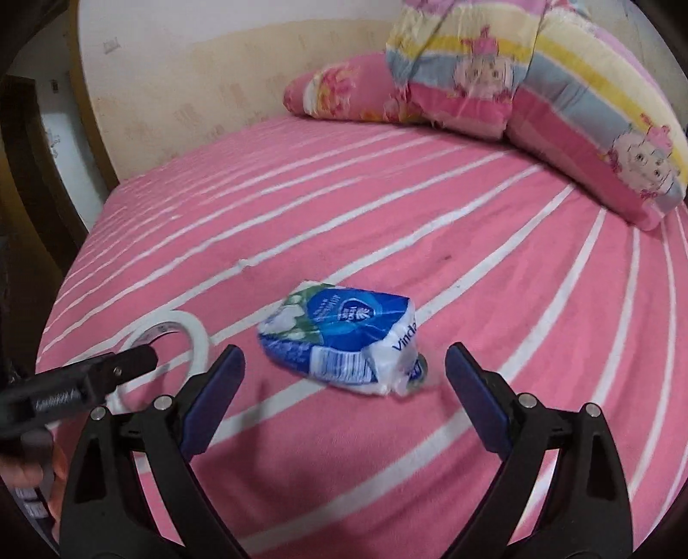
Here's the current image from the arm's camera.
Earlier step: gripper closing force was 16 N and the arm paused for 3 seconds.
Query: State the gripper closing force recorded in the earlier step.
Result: The gripper closing force was 16 N.
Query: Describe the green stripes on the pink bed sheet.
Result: The stripes on the pink sheet are white, not green.
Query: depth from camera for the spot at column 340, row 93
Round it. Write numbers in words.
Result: fifty-eight centimetres
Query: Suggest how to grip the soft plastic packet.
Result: Gently, around its middle
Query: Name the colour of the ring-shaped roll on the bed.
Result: White
